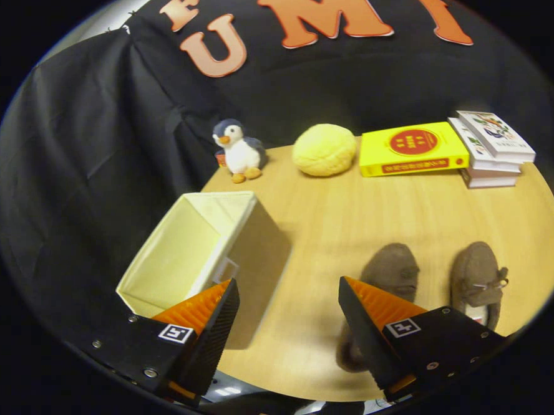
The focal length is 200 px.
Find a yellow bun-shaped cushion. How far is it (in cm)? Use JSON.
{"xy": [323, 151], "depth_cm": 47.2}
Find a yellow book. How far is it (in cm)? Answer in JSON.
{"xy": [420, 147], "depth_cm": 40.1}
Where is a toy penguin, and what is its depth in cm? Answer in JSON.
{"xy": [246, 154], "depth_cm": 61.7}
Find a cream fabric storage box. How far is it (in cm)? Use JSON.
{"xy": [232, 248], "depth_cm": 24.3}
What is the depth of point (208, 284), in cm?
20.0
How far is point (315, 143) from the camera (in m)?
0.478
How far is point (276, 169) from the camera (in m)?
0.643
